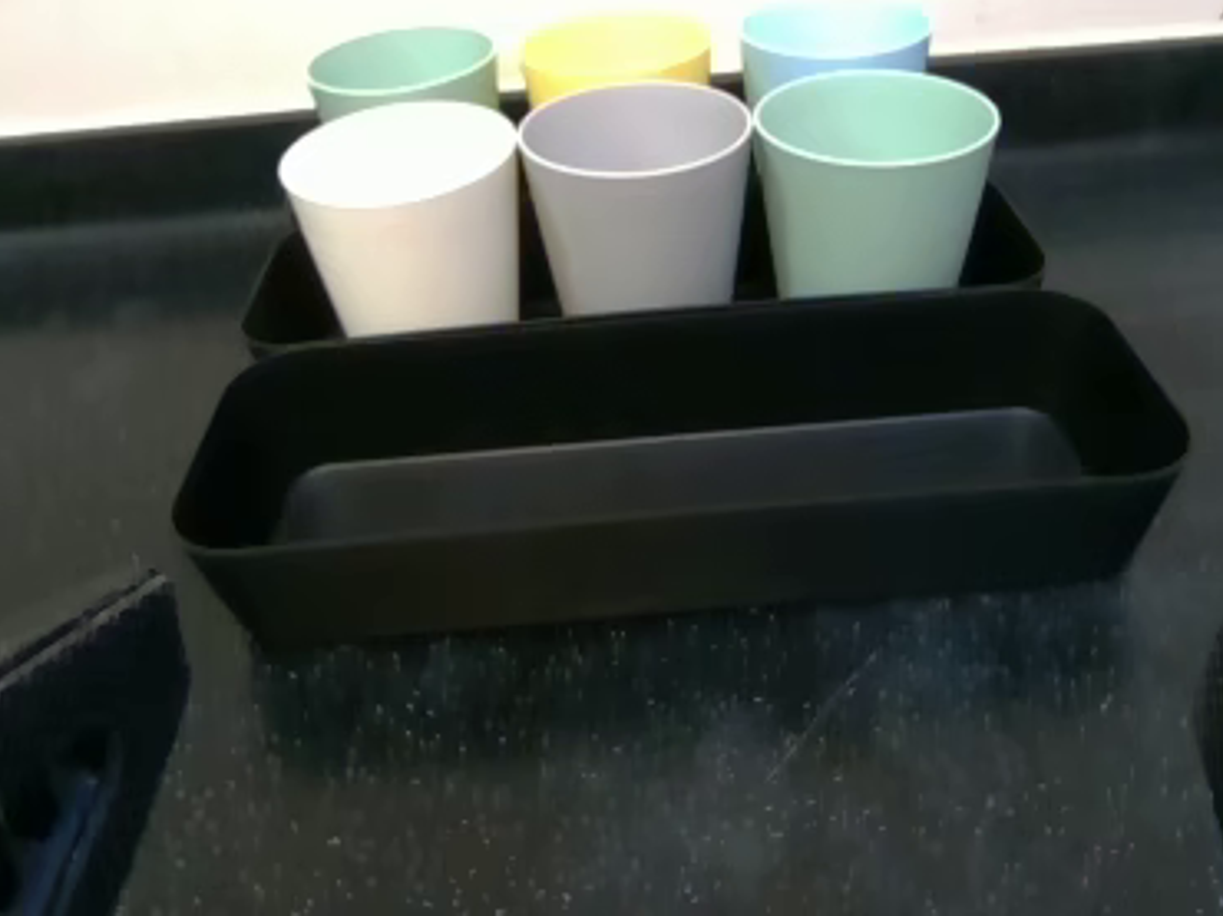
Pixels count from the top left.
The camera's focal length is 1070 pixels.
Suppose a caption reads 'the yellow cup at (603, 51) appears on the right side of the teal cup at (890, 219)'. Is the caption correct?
no
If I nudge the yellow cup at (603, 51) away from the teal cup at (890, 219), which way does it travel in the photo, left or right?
left
